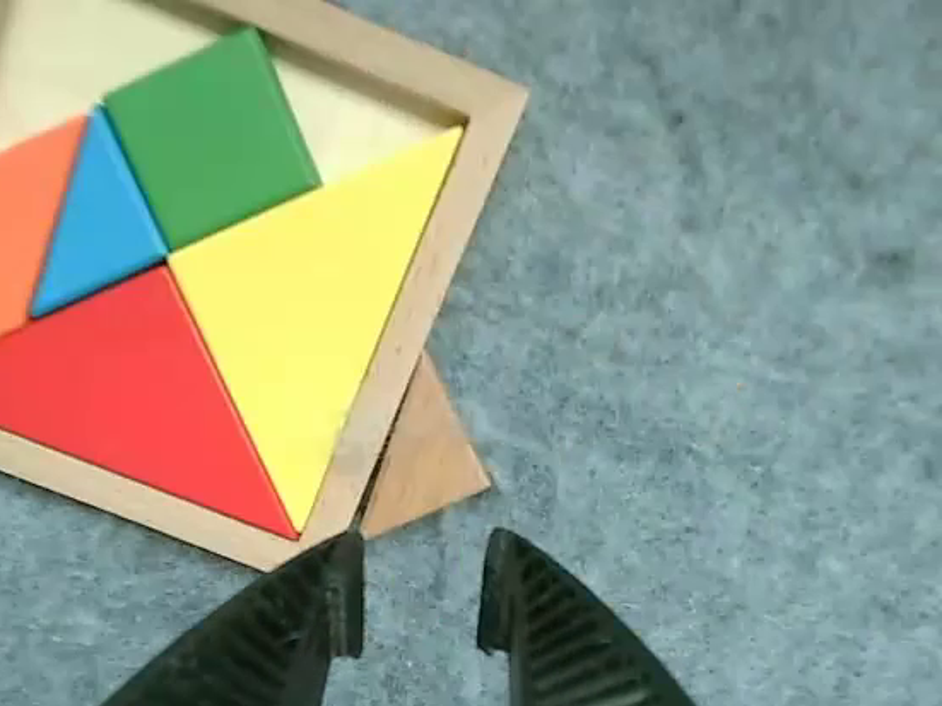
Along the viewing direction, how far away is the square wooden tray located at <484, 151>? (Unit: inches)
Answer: 6.4 in.
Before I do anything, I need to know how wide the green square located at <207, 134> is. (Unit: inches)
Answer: 1.4 in.
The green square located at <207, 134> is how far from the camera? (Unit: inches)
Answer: 6.4 in.
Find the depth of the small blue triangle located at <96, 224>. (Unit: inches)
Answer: 6.5 in.
